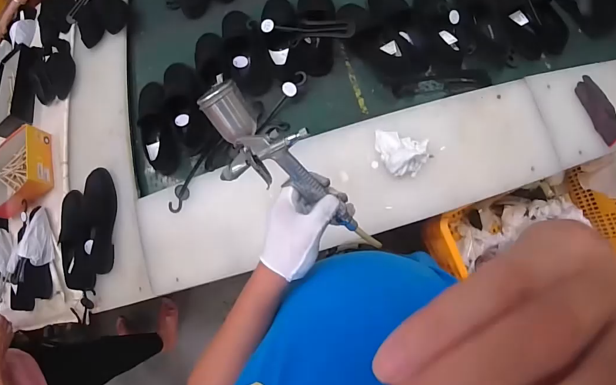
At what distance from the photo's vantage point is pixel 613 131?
0.62 metres

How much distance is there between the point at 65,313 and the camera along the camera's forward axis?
777 mm

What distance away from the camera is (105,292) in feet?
2.52

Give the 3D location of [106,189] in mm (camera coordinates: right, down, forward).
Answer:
(-506, -10, 798)

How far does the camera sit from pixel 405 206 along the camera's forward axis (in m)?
0.71

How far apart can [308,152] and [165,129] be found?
0.36 meters

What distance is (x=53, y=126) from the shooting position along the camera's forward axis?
0.85 m

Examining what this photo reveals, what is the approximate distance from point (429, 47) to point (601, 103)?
45.2cm

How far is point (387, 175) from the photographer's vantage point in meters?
0.72

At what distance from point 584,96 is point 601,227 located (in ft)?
1.74

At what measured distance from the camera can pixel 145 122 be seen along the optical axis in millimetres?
823

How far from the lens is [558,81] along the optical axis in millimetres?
682

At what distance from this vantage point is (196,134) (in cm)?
81.1

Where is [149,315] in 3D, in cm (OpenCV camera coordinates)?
(-75.2, 56.1, 149.6)

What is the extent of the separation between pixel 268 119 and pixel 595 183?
0.99 metres

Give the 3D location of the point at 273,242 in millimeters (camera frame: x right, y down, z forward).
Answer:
(-41, 58, 419)
